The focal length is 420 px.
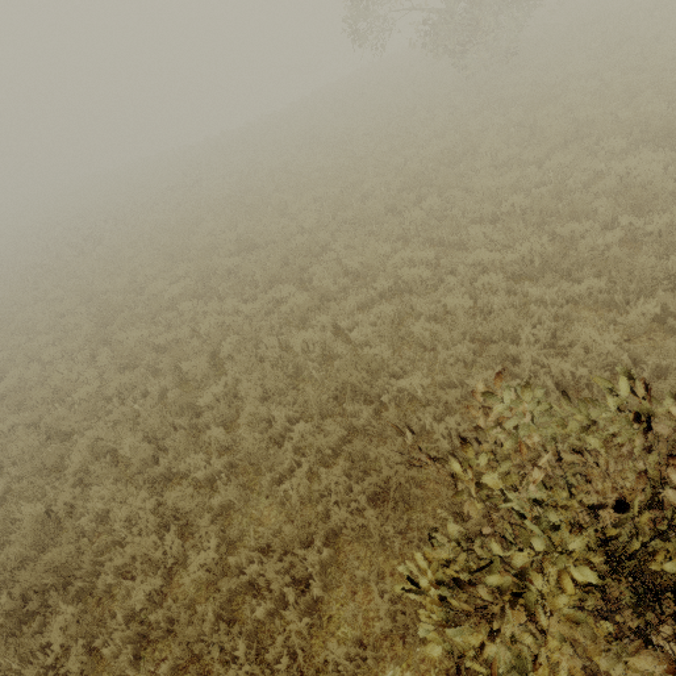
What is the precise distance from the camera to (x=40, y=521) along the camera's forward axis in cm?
634

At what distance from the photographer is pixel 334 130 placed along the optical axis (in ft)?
70.3

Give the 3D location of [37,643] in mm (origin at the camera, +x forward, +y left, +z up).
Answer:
(5129, 3734, -3791)

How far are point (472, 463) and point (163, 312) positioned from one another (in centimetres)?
1089

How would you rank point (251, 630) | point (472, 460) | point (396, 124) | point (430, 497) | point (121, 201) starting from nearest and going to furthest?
1. point (472, 460)
2. point (251, 630)
3. point (430, 497)
4. point (396, 124)
5. point (121, 201)

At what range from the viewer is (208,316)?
31.6 feet

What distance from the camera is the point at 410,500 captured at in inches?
196

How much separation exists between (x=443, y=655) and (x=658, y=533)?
9.52 feet

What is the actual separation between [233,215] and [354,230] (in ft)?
22.2

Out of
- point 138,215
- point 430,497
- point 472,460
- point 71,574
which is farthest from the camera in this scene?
point 138,215

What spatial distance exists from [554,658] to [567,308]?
5694 mm

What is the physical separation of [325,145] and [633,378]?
63.5 ft

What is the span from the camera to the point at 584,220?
25.6ft

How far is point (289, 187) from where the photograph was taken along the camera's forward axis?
1649 centimetres

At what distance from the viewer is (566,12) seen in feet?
71.5

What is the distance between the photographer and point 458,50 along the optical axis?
17317 millimetres

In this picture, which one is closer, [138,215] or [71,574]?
[71,574]

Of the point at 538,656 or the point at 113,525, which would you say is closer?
the point at 538,656

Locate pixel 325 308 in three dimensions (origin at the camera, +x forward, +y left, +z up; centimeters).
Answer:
(833, 26, 59)

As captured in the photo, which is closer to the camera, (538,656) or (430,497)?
(538,656)

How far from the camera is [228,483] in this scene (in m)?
6.03

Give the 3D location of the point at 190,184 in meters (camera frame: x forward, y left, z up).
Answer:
(22.55, 8.00, 8.28)

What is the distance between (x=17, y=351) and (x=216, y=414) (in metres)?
9.81
